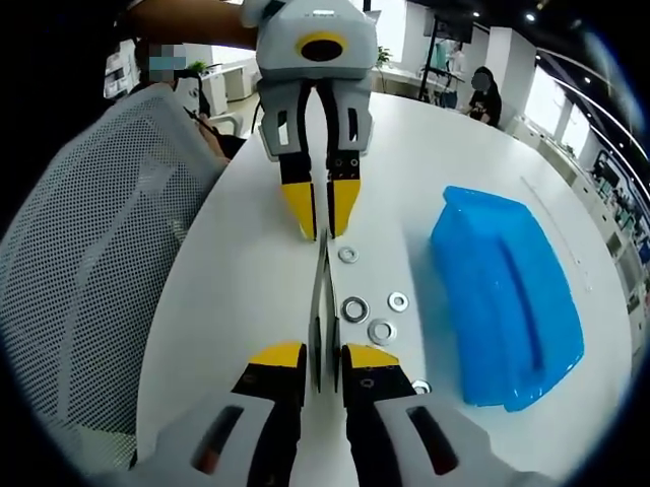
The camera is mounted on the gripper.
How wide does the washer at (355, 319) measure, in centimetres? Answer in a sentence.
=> The real-world width of the washer at (355, 319) is close to 1.9 centimetres.
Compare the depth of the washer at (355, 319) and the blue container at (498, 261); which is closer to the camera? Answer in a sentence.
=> When the washer at (355, 319) and the blue container at (498, 261) are compared by distance to the camera, the closer is the washer.
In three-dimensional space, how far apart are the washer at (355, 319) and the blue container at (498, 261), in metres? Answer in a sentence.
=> As the crow flies, the washer at (355, 319) to the blue container at (498, 261) is 0.162 metres.
